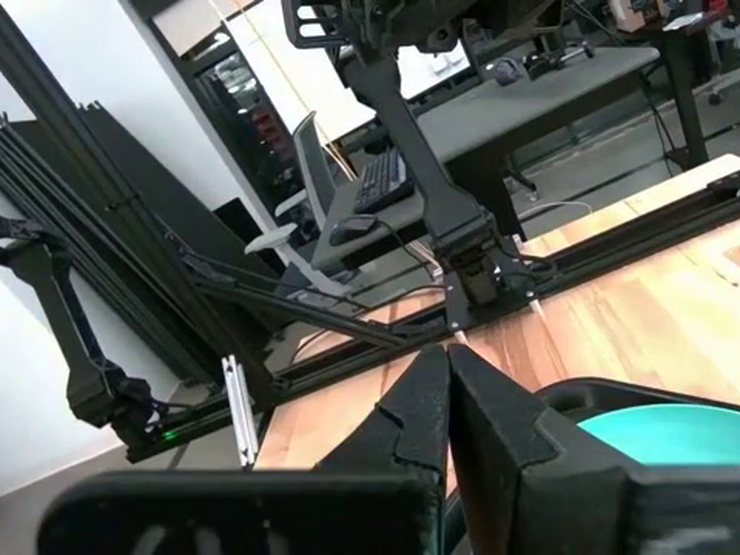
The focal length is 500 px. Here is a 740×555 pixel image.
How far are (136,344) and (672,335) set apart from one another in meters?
3.139

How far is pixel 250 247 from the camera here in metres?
2.074

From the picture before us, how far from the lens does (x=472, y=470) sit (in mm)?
79

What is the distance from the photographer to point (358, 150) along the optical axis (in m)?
3.197

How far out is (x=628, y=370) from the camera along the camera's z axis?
472mm

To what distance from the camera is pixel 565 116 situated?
0.917 m

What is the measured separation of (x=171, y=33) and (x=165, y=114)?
546mm

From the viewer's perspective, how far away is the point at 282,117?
3160 millimetres

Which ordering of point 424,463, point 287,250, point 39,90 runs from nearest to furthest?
point 424,463 → point 39,90 → point 287,250

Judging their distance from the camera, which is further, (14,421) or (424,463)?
(14,421)

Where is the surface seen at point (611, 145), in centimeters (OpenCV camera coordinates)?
(151.7, -82.8, 302.9)

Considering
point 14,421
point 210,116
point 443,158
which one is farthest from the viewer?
point 210,116

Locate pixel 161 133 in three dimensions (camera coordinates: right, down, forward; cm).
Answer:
(-134.4, -93.2, 330.0)

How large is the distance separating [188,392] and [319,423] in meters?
2.771

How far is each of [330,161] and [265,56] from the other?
0.916m

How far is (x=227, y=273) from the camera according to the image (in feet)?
2.342

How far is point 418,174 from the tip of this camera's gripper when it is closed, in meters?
0.539

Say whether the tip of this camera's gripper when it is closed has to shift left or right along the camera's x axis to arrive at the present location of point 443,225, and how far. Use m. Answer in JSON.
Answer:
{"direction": "right", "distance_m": 0.074}

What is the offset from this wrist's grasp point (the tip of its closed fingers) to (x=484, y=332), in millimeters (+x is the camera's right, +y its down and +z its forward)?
(136, 54, 546)

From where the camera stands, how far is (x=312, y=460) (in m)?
0.612

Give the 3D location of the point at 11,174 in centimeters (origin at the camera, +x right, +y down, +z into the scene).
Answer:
(-178.7, -51.2, 258.5)

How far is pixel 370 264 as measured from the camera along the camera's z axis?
1087mm

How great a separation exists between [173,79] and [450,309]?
3.191 m

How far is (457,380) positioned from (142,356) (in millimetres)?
3359

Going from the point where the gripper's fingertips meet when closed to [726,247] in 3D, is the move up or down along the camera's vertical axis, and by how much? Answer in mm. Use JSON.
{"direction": "up", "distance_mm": 53}

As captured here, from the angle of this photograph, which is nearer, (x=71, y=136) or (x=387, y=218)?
(x=71, y=136)

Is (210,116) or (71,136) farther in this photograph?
(210,116)
